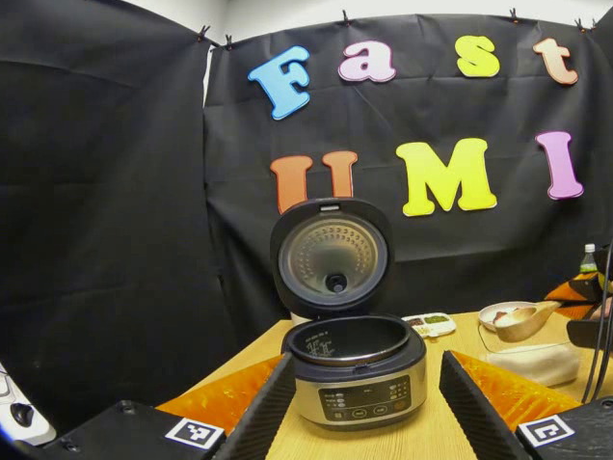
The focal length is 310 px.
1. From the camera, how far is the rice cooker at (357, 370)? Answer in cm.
35.7 cm
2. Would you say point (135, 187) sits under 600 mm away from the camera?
no
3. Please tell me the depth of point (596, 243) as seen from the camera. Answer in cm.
70.7 cm
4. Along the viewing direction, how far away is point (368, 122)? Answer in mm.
1000 mm
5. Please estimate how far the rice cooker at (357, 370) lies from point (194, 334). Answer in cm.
81.2 cm
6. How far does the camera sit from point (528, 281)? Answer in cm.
83.2 cm
